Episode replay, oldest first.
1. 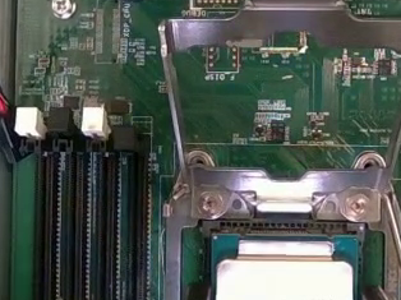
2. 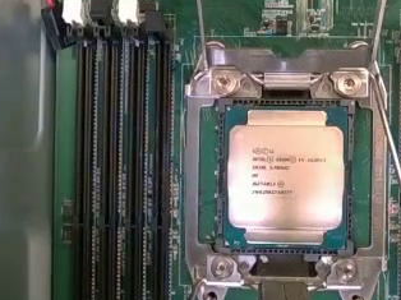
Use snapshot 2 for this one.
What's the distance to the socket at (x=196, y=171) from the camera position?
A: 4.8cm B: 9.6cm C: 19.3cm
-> C
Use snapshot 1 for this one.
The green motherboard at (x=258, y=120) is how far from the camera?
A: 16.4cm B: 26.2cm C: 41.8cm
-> A
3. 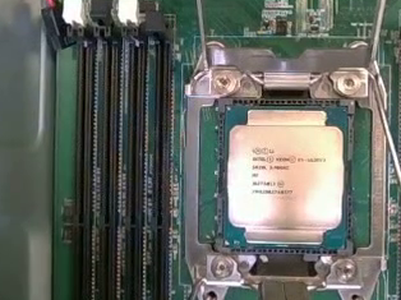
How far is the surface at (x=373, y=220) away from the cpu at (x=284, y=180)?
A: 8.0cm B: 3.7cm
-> B
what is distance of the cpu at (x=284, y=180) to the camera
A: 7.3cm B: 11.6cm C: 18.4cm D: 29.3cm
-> C
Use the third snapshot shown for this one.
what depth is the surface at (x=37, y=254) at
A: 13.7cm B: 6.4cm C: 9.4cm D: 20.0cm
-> D
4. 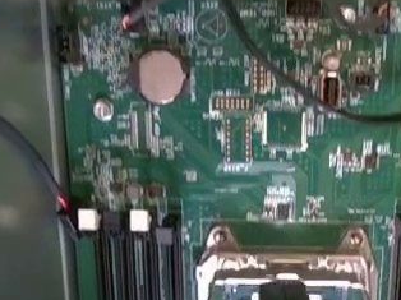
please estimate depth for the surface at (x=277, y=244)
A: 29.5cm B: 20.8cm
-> B
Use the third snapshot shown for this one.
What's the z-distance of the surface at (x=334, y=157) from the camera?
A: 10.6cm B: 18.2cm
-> B
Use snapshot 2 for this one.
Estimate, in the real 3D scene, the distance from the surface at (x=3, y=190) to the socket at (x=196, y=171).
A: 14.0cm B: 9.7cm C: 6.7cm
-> C
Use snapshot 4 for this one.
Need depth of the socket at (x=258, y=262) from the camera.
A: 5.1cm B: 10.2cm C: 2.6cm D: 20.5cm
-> D
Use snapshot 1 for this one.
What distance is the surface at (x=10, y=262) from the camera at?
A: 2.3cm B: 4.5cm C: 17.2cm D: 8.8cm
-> C
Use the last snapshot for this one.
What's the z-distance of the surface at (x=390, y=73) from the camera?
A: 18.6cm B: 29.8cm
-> A
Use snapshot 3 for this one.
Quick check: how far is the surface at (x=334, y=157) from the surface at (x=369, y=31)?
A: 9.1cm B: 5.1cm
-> B
